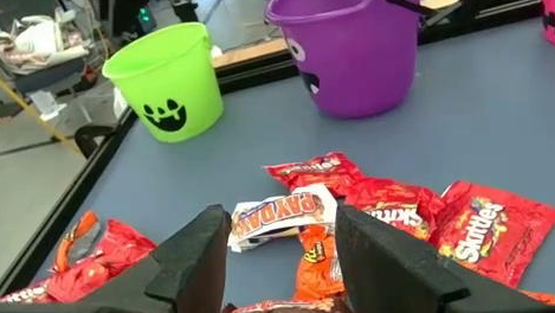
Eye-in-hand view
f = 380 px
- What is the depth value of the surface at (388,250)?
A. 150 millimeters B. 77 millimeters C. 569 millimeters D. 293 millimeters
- B
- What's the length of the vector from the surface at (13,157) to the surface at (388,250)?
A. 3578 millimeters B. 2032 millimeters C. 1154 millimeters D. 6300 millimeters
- A
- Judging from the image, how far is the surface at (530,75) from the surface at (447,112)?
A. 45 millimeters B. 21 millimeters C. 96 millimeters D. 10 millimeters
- C
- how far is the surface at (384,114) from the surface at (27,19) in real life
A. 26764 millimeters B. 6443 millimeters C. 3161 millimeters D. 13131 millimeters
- C
